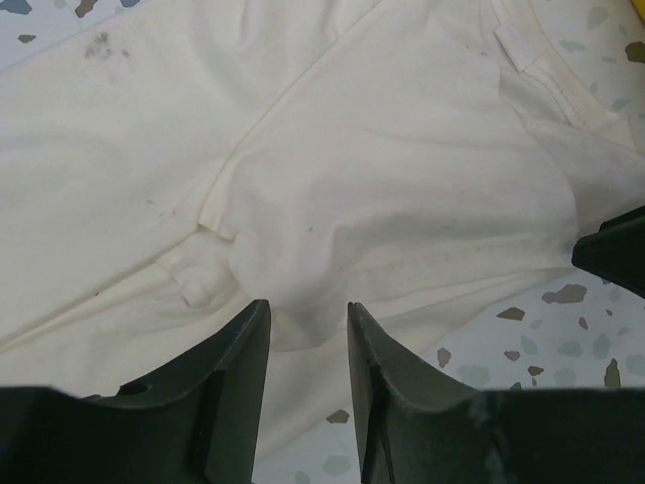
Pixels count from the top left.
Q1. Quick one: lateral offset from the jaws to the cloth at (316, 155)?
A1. Measured left/right from the fingertips, the cloth at (316, 155) sits 2mm to the right.

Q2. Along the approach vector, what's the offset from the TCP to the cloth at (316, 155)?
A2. Counting only the direction the gripper points, the cloth at (316, 155) is ahead of the jaw tips by 107mm.

